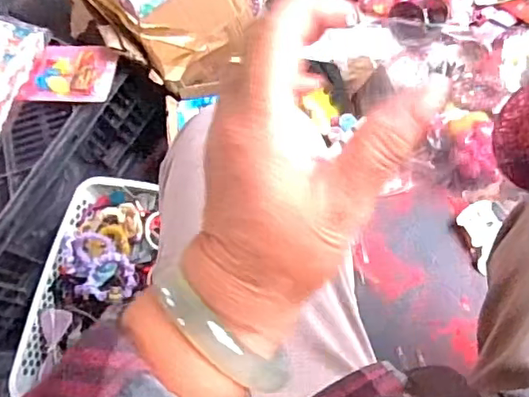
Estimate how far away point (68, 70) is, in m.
0.687
